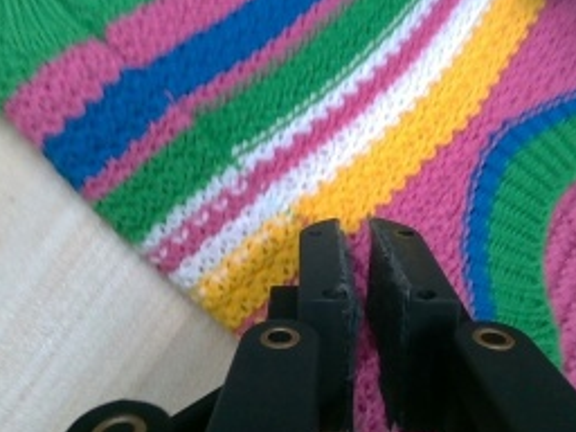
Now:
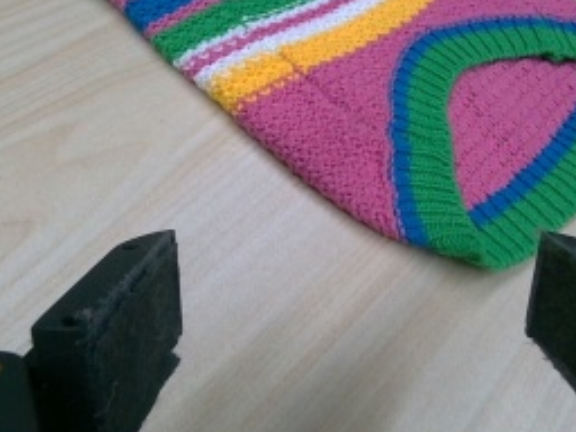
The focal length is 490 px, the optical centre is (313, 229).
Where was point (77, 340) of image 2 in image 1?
on the gripper
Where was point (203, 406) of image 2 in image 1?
out of view
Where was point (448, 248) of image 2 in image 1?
hidden
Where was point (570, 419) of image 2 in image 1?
out of view
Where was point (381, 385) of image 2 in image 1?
out of view
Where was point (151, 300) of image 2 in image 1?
on the gripper
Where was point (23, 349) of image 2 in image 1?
out of view
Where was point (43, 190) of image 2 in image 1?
out of view
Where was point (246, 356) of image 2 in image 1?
out of view
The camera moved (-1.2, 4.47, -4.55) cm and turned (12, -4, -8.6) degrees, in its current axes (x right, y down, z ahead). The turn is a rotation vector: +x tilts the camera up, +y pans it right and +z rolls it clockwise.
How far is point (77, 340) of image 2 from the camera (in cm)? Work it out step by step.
In image 1: it moves with the camera, so can't triangulate
Depth ≈ 6.3 cm
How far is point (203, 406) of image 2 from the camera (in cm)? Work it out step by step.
In image 1: out of view, so can't triangulate
Depth ≈ 12.5 cm
